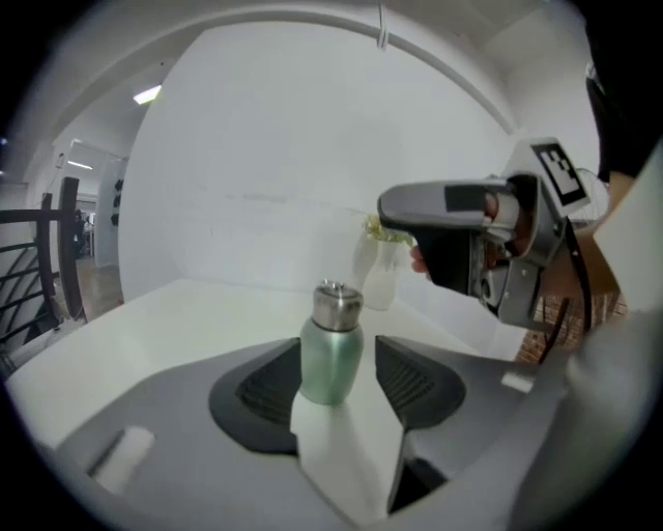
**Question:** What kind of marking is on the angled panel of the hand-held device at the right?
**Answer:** It has a black-and-white square pattern that looks like a fiducial marker.

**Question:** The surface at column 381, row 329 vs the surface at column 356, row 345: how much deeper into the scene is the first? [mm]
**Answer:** approx. 217 mm

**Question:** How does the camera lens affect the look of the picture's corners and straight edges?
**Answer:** The wide fisheye-style view leaves the corners dark and makes straight edges look curved.

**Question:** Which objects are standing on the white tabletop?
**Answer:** A green bottle with a metallic top and a white vase holding a yellow-green plant are on the table.

